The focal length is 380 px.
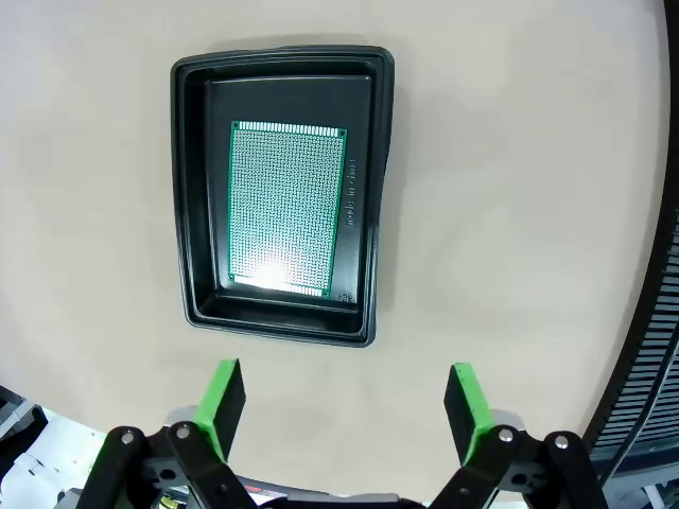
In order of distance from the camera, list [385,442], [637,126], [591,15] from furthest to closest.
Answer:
[385,442], [637,126], [591,15]

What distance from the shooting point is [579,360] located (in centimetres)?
26.7

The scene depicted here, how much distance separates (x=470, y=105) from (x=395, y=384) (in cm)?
21.8

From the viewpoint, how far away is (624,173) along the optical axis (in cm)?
21.3

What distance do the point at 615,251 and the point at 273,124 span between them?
26.7 cm

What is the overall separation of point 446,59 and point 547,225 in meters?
0.131

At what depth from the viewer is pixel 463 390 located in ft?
0.381

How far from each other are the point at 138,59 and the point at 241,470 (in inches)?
16.18

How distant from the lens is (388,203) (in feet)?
0.816

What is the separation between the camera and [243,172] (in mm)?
255

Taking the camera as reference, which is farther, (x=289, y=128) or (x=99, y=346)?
(x=99, y=346)

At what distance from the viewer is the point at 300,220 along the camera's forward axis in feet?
0.856

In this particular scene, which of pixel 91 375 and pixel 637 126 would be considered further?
pixel 91 375

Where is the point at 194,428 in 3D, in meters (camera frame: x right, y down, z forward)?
(-0.039, 0.045, 0.093)

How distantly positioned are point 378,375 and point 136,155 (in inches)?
10.31

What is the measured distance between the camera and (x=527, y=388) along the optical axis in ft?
0.928

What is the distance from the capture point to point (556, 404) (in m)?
0.285

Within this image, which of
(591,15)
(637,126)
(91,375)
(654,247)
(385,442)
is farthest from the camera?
(91,375)

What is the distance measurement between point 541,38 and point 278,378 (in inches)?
12.97

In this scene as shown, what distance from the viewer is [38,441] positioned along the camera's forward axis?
509mm

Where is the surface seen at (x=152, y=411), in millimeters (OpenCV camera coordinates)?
(-203, 161, 359)

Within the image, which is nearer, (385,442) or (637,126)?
(637,126)

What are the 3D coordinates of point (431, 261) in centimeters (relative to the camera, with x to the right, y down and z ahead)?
(6.4, -0.2, 25.8)
